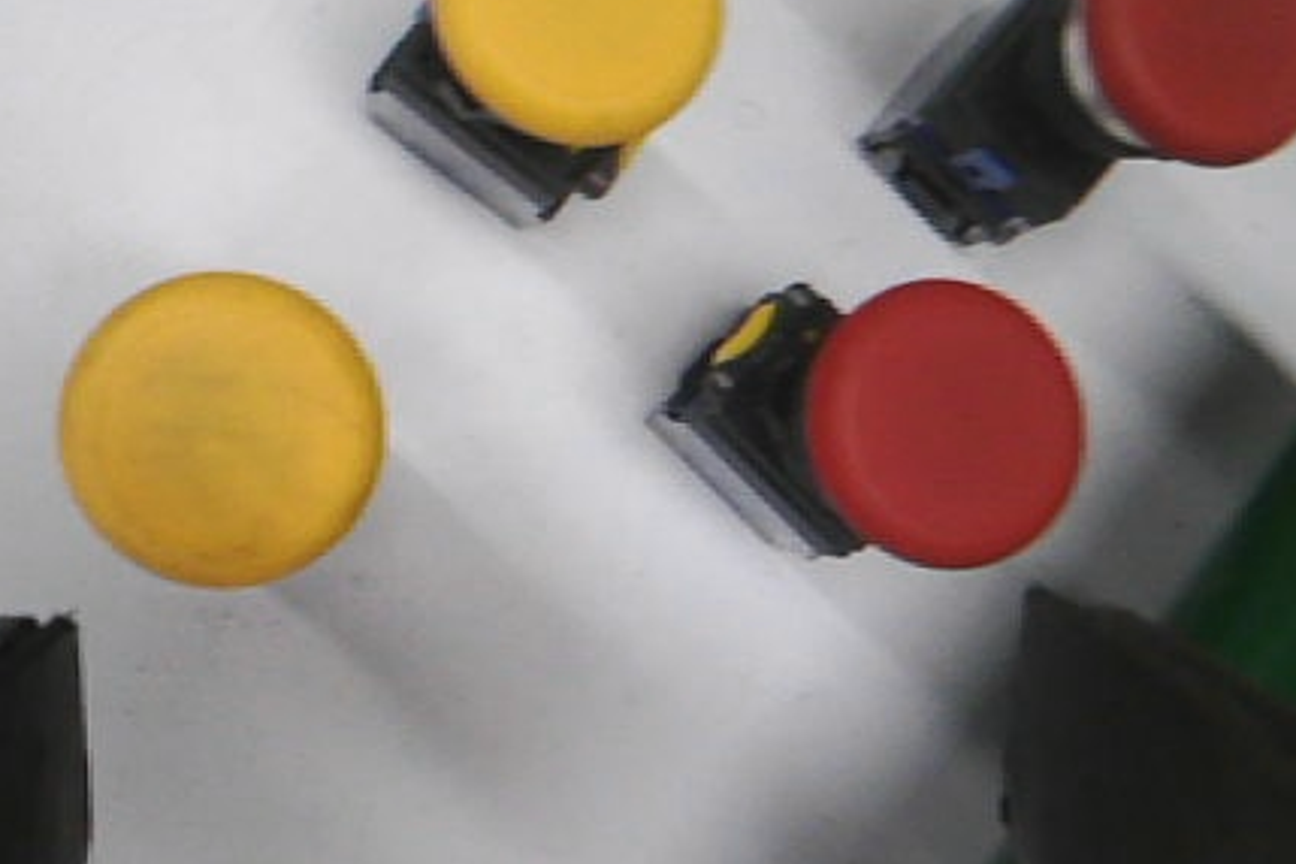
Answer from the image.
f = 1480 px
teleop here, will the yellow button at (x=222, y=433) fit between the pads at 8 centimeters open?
Yes.
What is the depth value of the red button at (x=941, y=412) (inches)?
Around 7.6 inches.
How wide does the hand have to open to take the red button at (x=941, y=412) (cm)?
Around 3.8 centimeters.
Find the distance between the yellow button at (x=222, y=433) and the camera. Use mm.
Around 175 millimeters.
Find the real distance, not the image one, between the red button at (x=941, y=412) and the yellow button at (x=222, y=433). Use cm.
Around 9.2 centimeters.
